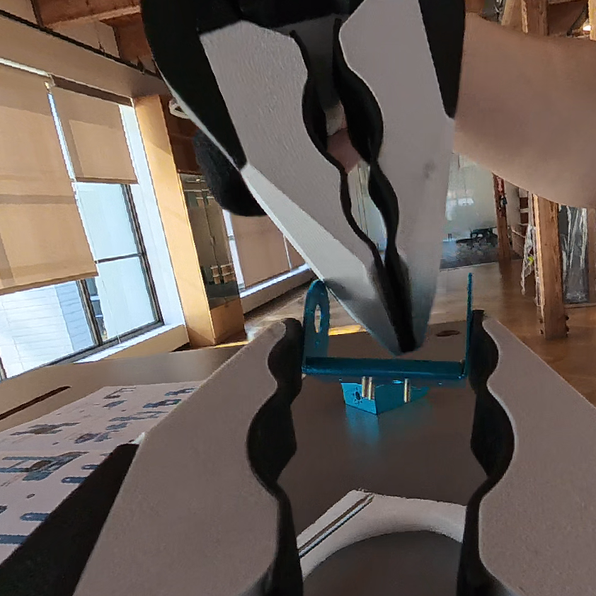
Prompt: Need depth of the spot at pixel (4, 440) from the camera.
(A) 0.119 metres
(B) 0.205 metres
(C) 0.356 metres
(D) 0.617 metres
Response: (D) 0.617 metres

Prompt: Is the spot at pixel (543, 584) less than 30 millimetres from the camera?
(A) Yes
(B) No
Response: (B) No

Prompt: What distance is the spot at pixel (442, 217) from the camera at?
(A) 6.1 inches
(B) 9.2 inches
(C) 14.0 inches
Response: (A) 6.1 inches

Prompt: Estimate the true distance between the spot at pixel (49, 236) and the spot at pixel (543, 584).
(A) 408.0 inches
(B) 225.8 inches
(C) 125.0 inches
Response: (B) 225.8 inches

